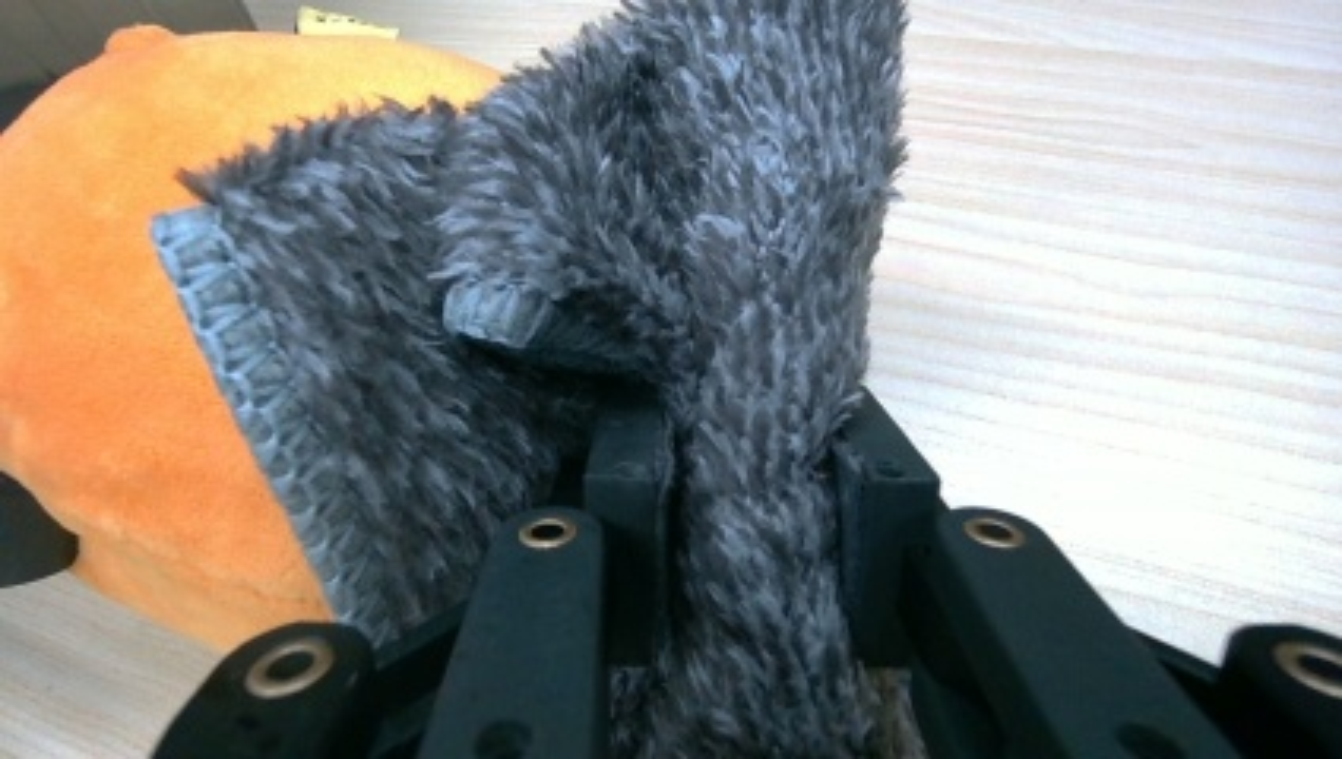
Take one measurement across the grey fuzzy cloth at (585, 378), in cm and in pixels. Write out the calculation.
Actual size: about 7.6 cm
Edges: (220, 380), (859, 377)
Apparent size = sqrt((859 - 220)^2 + (380 - 377)^2) = 639 px
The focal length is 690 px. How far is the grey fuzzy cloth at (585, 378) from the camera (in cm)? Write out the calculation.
Distance = focal length * actual size / apparent size = 690 * 7.6 / 639 = 8.2 cm
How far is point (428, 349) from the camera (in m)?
0.089
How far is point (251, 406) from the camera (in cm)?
8.0
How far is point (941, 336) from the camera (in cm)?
19.8
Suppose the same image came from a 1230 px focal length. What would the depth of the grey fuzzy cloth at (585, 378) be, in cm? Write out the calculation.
Distance = focal length * actual size / apparent size = 1230 * 7.6 / 639 = 14.6 cm
